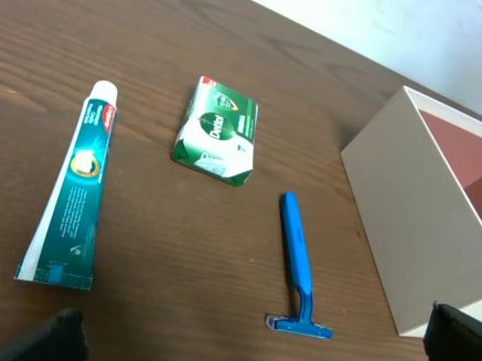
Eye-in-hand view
distance from camera to the razor at (x=298, y=325)	22 cm
distance from camera to the green soap packet at (x=213, y=149)	25 cm
the green soap packet at (x=213, y=149) breadth	5 cm
